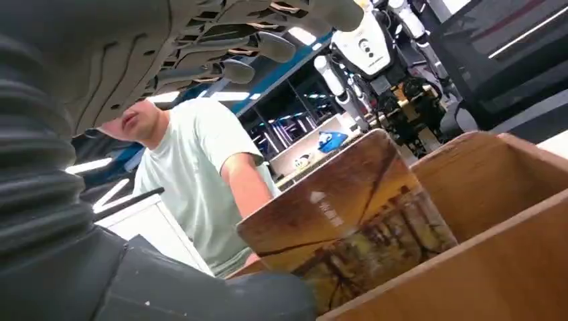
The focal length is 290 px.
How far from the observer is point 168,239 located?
612 mm

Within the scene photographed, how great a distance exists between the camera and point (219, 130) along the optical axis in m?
0.773

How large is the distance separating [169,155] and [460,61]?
115.7 cm

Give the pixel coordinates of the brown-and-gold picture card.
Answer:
[348,235]

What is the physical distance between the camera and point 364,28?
1.748 metres

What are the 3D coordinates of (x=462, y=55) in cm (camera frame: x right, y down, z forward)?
(71.9, -43.2, 115.5)

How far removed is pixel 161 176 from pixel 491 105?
1.265 m

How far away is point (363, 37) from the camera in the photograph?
1759mm

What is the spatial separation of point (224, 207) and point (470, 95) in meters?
1.056

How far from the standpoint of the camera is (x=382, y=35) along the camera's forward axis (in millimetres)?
1722

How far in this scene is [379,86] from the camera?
6.014ft

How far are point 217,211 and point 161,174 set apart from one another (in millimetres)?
210

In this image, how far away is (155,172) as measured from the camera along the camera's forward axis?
88.7cm

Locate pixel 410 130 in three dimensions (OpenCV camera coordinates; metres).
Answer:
(0.840, -0.216, 1.915)

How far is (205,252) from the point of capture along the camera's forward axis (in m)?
0.865
